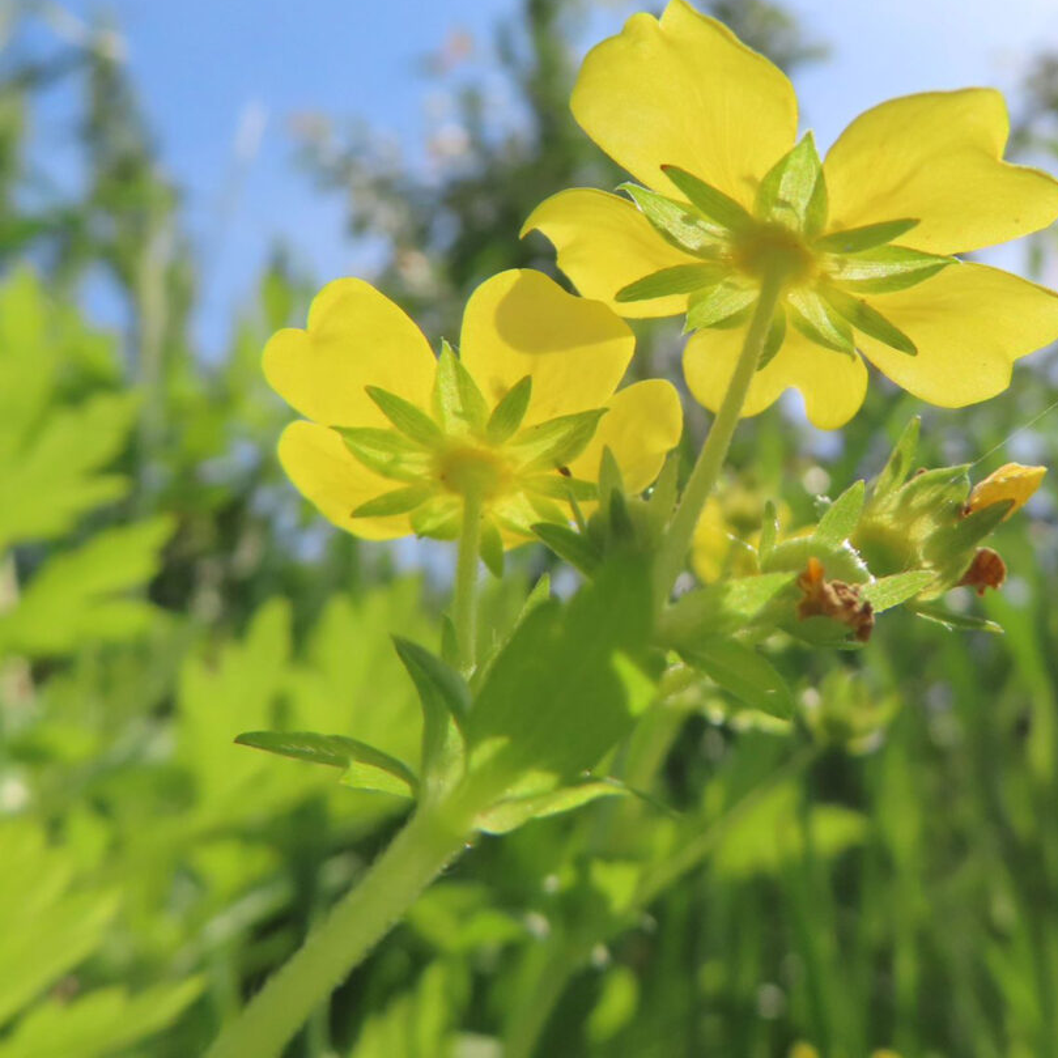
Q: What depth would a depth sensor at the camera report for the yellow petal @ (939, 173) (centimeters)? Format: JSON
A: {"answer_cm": 7.3}
